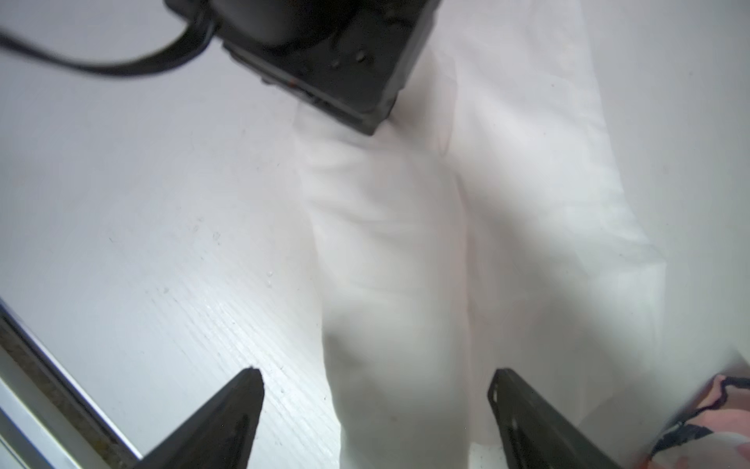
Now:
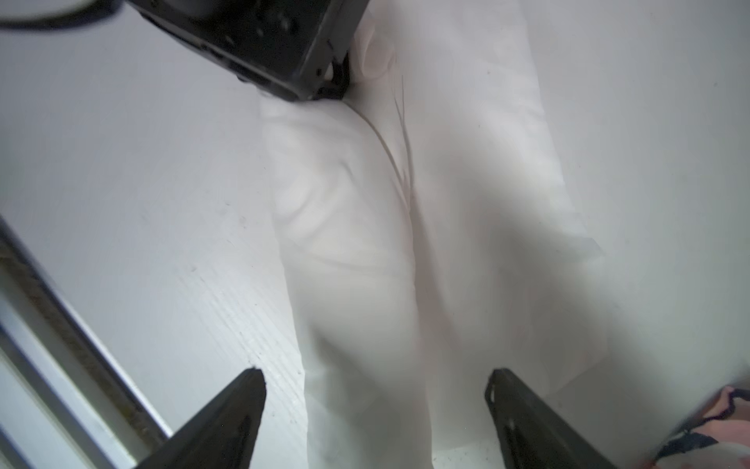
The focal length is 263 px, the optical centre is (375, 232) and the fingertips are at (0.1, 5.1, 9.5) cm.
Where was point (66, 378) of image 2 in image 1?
[33, 415]
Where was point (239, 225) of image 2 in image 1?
[213, 241]
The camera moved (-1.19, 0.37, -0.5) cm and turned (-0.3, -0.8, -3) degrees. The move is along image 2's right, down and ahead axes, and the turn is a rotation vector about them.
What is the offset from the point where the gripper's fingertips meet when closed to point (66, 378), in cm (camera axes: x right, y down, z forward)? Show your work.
In image 1: (33, 415)
Lens distortion: small
With the camera's turn undone = (33, 415) rotated by (0.3, 0.8, 3) degrees = (35, 392)
Shift in x = 35 - 66 = -31 px
Pixels from centre = 35 - 375 = -340 px
Depth = (focal length · move right - pixels from centre · move ahead) / shift = (263 · (-1.19) - (-340) · (-0.5)) / (-31) = (-312.97 - 170) / (-31) = -482.97 / (-31) = 15.6 cm
Right of the camera ≈ -18.4 cm
Down from the camera ≈ 8.1 cm
Offset = (right, down, depth) - fingertips = (-18.4, 8.1, 15.6) - (0.1, 5.1, 9.5) = (-18.5, 3.0, 6.1) cm
Would the fingertips close on that exact spot? no
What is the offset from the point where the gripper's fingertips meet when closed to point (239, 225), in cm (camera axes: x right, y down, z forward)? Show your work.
In image 1: (213, 241)
Lens distortion: small
With the camera's turn undone = (213, 241) rotated by (0.3, 0.8, 3) degrees = (218, 231)
Shift in x = 218 - 239 = -21 px
Pixels from centre = 218 - 375 = -157 px
Depth = (focal length · move right - pixels from centre · move ahead) / shift = (263 · (-1.19) - (-157) · (-0.5)) / (-21) = (-312.97 - 78.5) / (-21) = -391.47 / (-21) = 18.6 cm
Right of the camera = (x - centre x) · depth / focal length = (239 - 375) · 18.6 / 263 = -9.6 cm
Down from the camera = (y - centre y) · depth / focal length = (225 - 232) · 18.6 / 263 = -0.5 cm
Offset = (right, down, depth) - fingertips = (-9.6, -0.5, 18.6) - (0.1, 5.1, 9.5) = (-9.7, -5.6, 9.1) cm
Would the fingertips close on that exact spot? no
